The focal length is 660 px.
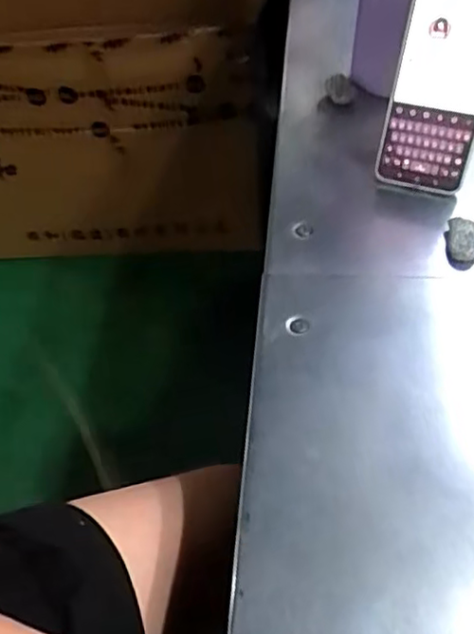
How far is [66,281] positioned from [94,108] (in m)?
0.51

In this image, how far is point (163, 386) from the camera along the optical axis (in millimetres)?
1639

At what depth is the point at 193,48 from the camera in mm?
1128

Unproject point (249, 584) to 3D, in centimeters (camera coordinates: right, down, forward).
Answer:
(0.8, 15.7, 37.9)

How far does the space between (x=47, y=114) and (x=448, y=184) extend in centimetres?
93.2

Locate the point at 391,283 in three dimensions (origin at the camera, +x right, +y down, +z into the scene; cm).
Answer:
(12.3, -2.6, 53.1)

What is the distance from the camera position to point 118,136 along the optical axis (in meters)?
1.32

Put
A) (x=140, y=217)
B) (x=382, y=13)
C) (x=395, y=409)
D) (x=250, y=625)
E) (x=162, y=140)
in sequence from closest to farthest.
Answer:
(x=250, y=625) < (x=395, y=409) < (x=382, y=13) < (x=162, y=140) < (x=140, y=217)

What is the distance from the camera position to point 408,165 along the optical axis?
0.59 metres

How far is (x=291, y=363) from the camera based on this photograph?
0.49 meters

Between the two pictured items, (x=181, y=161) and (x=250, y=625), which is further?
(x=181, y=161)

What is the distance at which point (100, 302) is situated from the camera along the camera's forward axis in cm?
160.5

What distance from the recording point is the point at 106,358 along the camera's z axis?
5.357 feet

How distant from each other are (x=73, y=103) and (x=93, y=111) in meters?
0.04

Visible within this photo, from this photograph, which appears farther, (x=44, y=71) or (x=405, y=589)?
(x=44, y=71)

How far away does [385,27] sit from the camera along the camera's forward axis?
0.64m

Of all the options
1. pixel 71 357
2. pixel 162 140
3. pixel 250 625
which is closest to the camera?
pixel 250 625

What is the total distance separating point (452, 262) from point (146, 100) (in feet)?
2.80

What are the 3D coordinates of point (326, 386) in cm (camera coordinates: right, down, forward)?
(6.4, 5.0, 47.0)

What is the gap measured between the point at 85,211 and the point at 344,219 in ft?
3.28

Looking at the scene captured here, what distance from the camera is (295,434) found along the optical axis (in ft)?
1.47

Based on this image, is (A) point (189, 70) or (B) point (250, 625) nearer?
(B) point (250, 625)

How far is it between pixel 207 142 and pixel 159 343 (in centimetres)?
50.6
